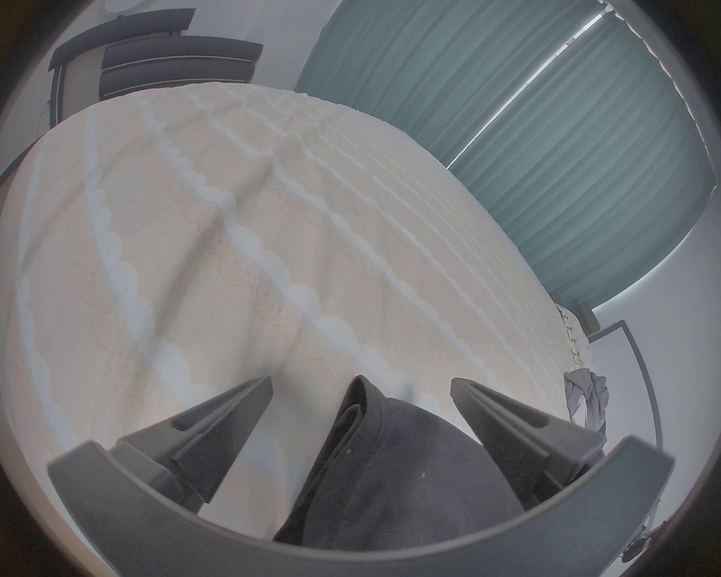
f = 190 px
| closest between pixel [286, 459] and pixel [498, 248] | Pixel [286, 459] |
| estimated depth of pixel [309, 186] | 17.8 cm |
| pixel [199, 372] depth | 7.0 cm |
